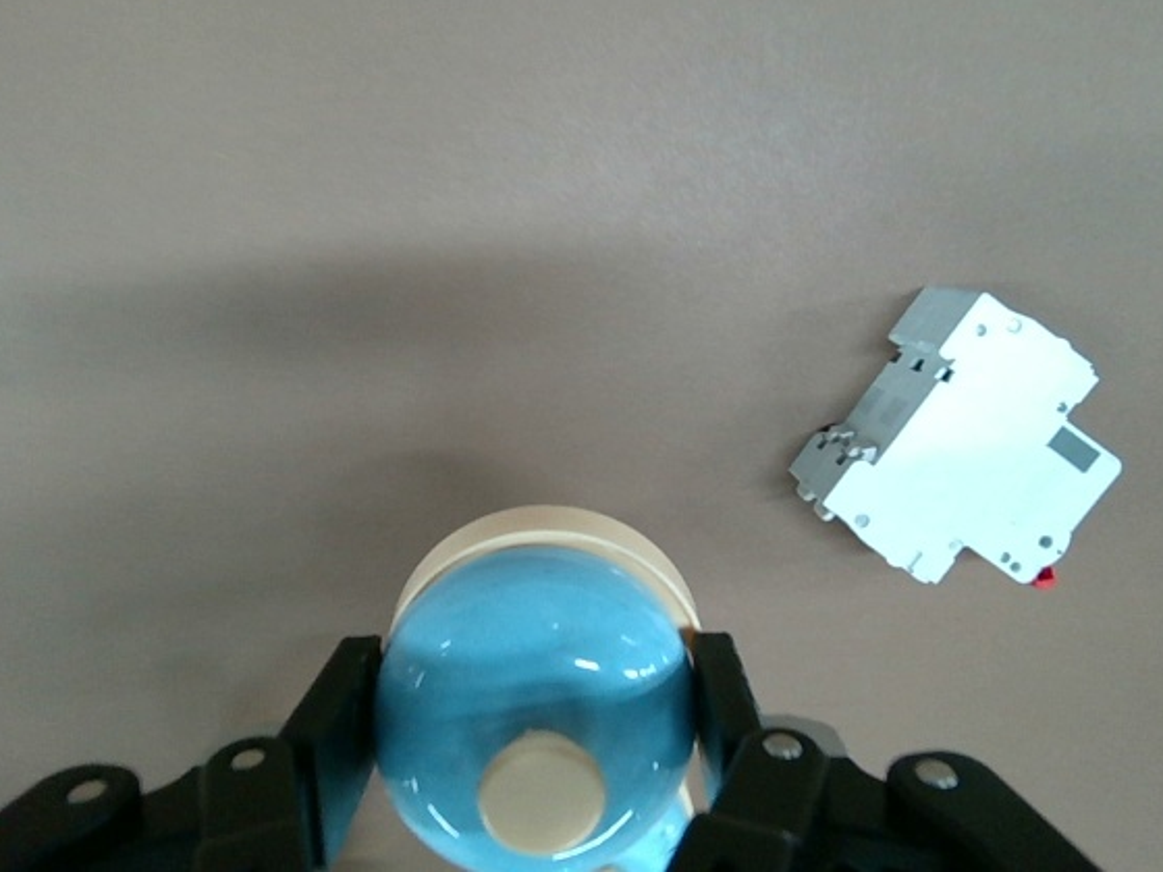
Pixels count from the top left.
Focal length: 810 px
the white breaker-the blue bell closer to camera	The blue bell.
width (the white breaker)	0.068 m.
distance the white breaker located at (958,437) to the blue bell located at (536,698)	0.150 m.
